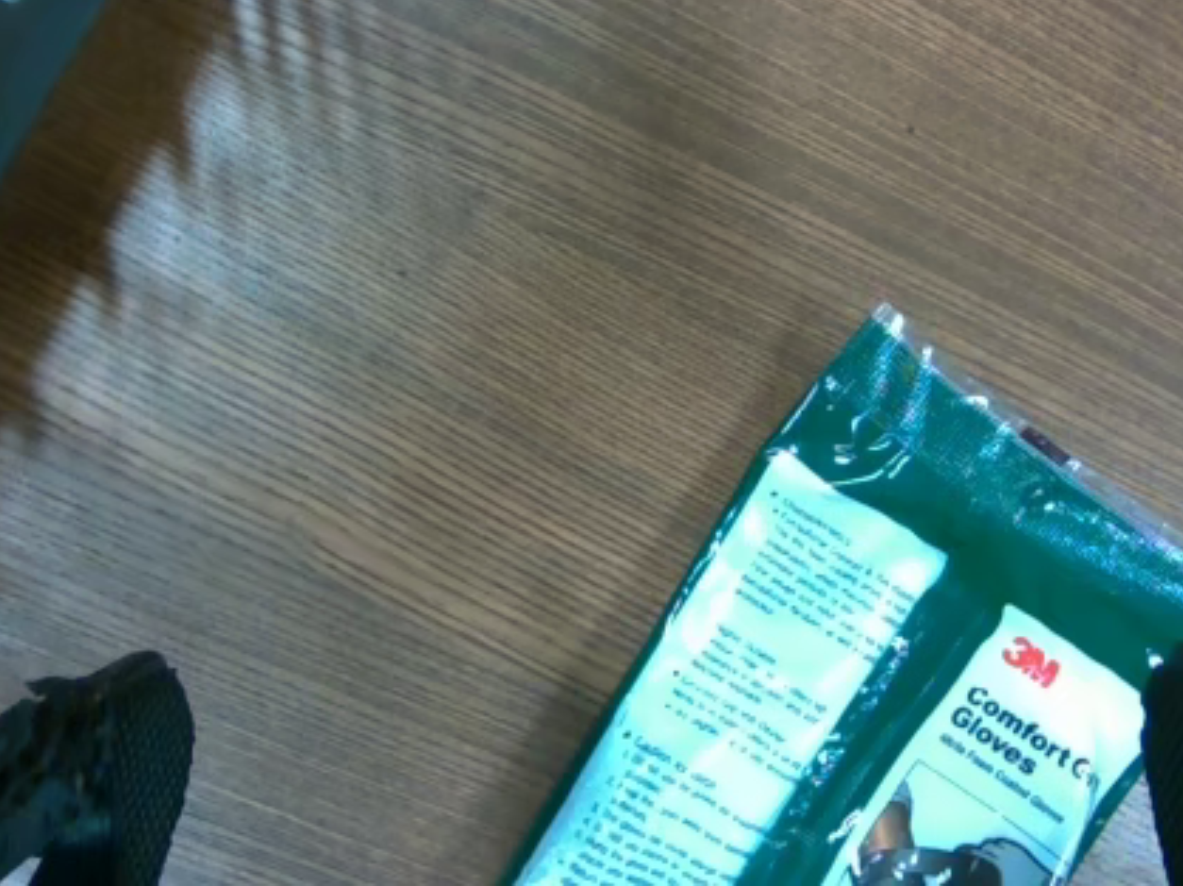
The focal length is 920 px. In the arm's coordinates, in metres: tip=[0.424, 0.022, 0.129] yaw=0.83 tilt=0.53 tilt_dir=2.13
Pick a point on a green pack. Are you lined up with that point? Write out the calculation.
Green pack: pixel (870, 731)
Going straight down, the gripper lands at: (580, 542)
Gap right in the image ≈ 0.074 m
Gap up in the image ≈ -0.048 m
Image right, in the arm's axes = (cos(yaw), sin(yaw)) = (cos(0.83), sin(0.83)) = (0.675, 0.738)
Image up, in the arm's axes = (-sin(yaw), cos(yaw)) = (-0.738, 0.675)
Move = gap right * image right + gap up * image up = 0.074 * (0.675, 0.738) + (-0.048) * (-0.738, 0.675) = (0.085, 0.022) m
Target = tip + move = (0.424, 0.022) + (0.085, 0.022) = (0.509, 0.044) m
Distance to move = sqrt(0.085^2 + 0.022^2) = 0.088 m
Lined up (within 0.02 m)? 0.088 >= 0.02, so no
